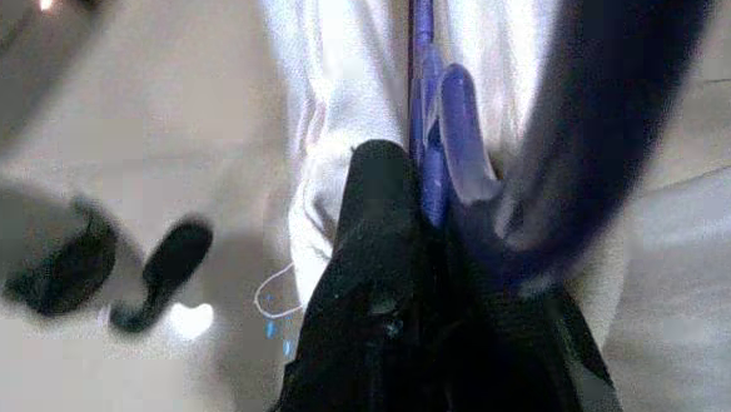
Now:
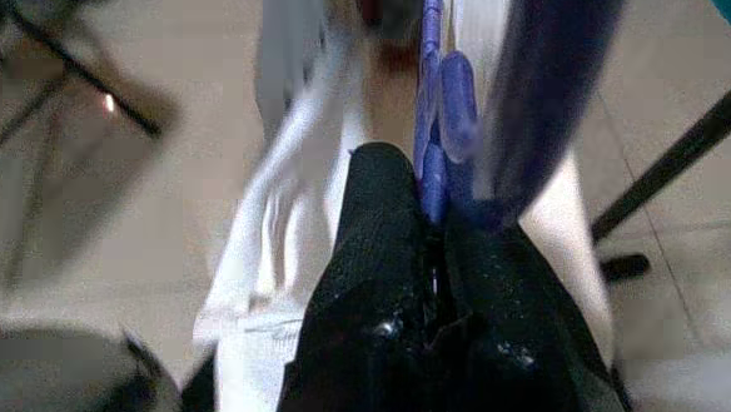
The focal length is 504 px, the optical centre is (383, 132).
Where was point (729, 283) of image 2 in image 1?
[678, 139]
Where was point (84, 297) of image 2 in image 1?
[36, 177]
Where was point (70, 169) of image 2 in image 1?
out of view
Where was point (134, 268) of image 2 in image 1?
[86, 147]
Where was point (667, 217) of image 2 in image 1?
hidden
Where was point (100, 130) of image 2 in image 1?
[27, 3]
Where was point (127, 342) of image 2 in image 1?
[75, 205]
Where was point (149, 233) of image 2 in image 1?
[97, 111]
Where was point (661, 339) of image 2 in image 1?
hidden
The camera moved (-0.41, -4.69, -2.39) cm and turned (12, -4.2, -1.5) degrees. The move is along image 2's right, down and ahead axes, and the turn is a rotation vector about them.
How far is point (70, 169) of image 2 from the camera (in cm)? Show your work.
Match in image 1: out of view, so can't triangulate
Depth ≈ 93.4 cm
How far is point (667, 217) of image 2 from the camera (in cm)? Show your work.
Match in image 1: hidden, so can't triangulate
Depth ≈ 85.2 cm
